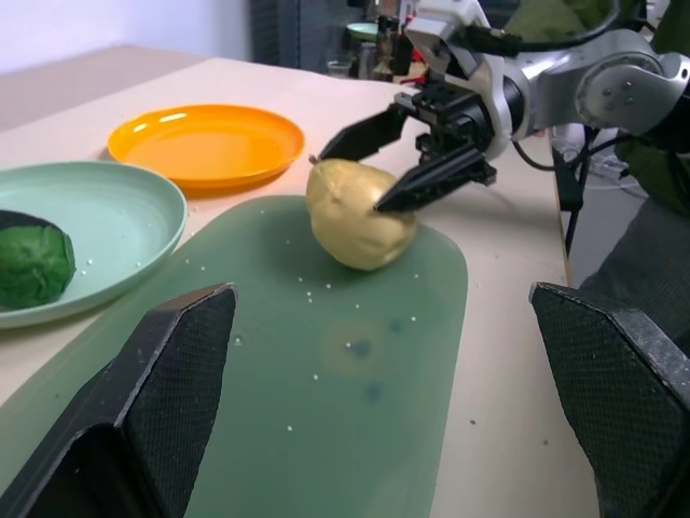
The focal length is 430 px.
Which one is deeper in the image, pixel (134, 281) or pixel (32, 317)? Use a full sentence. Measured from the camera, the farther of pixel (32, 317) and pixel (134, 281) is pixel (134, 281).
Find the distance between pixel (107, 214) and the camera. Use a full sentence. The z-distance from the camera to pixel (107, 214) is 33.6 centimetres.
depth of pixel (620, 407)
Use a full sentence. In this image, the depth of pixel (620, 407) is roughly 7.0 centimetres.
